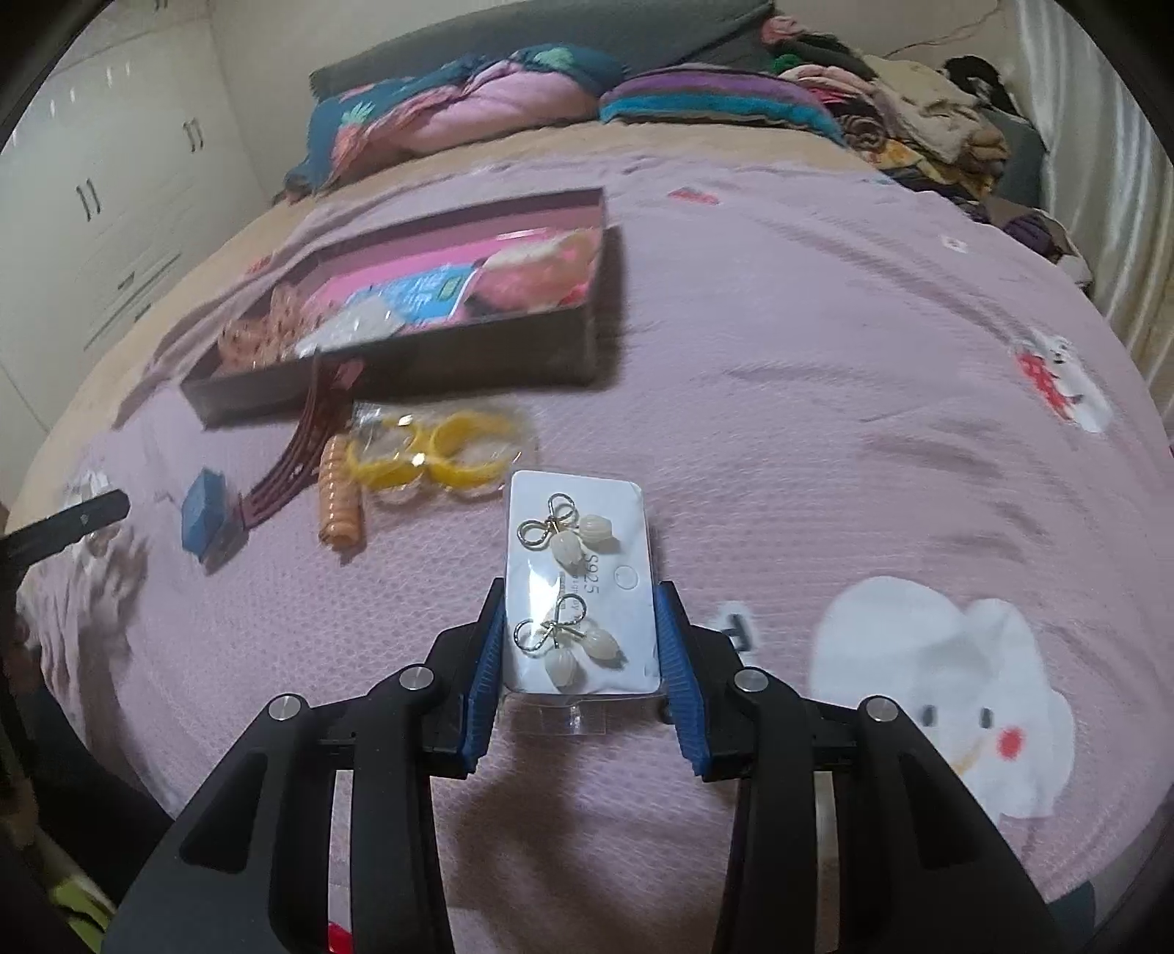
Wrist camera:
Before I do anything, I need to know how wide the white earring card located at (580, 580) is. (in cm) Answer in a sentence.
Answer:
The white earring card located at (580, 580) is approximately 3.8 centimeters in width.
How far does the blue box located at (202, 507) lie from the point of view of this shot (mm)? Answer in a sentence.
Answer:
The blue box located at (202, 507) has a depth from the camera of 160 millimeters.
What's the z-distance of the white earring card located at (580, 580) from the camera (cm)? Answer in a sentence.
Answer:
The white earring card located at (580, 580) is at a depth of 11.6 centimeters.
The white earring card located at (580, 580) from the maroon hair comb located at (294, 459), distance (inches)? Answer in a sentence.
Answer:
The white earring card located at (580, 580) and the maroon hair comb located at (294, 459) sit about 6.5 inches from each other.
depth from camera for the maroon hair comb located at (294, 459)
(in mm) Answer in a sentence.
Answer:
The maroon hair comb located at (294, 459) appears at a camera distance of 190 millimeters.
